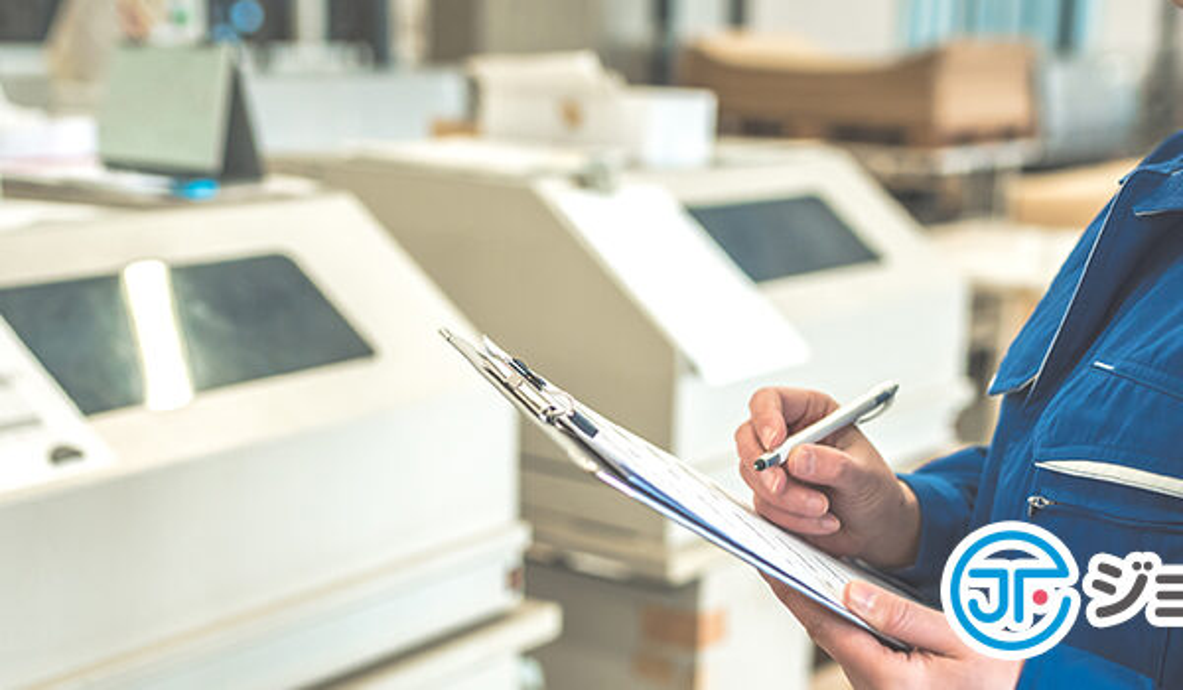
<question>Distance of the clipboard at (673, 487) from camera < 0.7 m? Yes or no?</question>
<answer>No.</answer>
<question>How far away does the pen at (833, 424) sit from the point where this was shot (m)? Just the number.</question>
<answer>1.29</answer>
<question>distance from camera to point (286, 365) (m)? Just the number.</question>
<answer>1.67</answer>
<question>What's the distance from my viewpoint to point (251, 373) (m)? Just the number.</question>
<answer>1.64</answer>
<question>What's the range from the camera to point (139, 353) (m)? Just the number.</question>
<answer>1.58</answer>
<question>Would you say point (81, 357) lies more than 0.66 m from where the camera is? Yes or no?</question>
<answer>Yes.</answer>
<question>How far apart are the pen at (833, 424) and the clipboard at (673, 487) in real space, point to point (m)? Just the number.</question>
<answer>0.20</answer>
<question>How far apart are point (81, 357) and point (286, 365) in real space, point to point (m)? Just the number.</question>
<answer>0.17</answer>
